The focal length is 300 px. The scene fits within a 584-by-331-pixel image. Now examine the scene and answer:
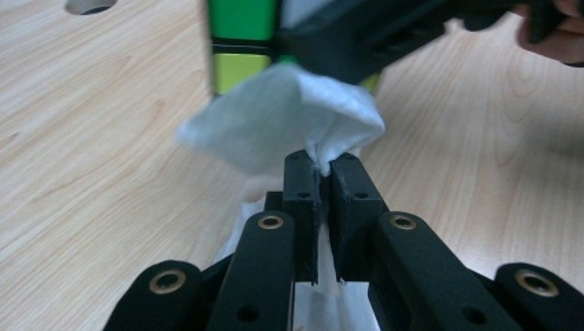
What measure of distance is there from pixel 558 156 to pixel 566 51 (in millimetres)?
103

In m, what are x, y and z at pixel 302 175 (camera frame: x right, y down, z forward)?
(0.003, 0.003, 0.083)

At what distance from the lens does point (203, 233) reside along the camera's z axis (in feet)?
0.528

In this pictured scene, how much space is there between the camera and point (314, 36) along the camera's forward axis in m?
0.073

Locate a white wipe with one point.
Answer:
[288, 113]

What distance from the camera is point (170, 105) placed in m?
0.216

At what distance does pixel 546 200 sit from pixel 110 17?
37.7 cm

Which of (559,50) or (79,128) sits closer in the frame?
(559,50)

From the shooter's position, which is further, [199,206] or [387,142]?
[387,142]

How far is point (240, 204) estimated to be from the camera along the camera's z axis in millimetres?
171

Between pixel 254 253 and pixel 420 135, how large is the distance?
17.3 cm

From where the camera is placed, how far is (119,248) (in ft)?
0.511

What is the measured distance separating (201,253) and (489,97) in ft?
0.752

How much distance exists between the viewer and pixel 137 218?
0.166 meters

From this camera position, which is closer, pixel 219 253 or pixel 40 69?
pixel 219 253

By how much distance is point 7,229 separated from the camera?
0.161 m

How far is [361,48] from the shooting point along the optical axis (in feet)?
0.251

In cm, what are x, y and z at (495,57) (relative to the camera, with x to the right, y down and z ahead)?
(17.2, -9.2, 25.2)
